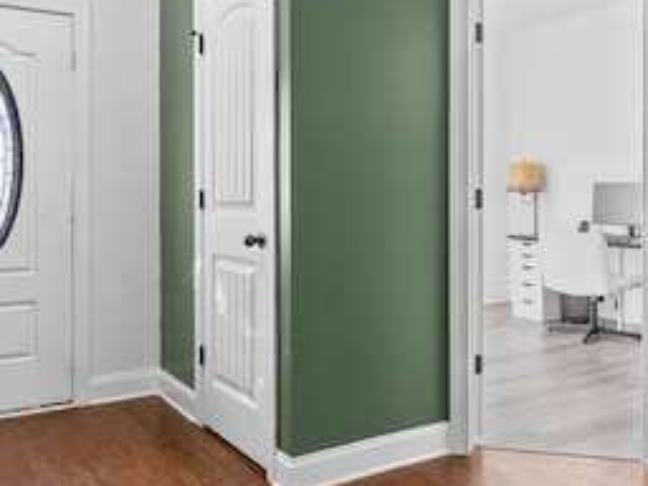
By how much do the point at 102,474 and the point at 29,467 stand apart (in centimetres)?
33

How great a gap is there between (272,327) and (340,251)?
1.28 feet

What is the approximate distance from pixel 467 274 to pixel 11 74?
2419 mm

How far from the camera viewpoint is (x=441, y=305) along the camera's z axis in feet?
10.2

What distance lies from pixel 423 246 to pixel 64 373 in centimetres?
203

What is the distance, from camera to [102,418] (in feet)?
12.4

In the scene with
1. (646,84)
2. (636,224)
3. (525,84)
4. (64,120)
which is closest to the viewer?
(646,84)

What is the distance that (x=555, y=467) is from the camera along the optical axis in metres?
2.96

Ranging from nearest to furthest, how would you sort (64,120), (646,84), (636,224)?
(646,84)
(64,120)
(636,224)

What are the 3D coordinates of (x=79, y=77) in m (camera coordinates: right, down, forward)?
(-1.24, -0.86, 3.85)

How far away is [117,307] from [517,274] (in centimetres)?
348

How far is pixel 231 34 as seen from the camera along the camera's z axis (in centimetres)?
318

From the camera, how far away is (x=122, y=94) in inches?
157

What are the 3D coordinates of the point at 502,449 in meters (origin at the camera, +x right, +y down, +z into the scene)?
(0.77, 0.87, 3.18)

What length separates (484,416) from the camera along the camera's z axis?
3611 millimetres

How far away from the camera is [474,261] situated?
10.2ft

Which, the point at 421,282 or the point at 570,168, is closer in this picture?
the point at 421,282

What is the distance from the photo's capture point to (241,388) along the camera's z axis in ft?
10.5

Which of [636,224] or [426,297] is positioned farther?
[636,224]

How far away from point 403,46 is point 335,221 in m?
0.78

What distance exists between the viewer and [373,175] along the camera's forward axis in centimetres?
292

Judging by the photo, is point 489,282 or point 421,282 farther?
point 489,282

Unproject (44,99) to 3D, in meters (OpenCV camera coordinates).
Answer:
(-1.38, -0.73, 3.78)
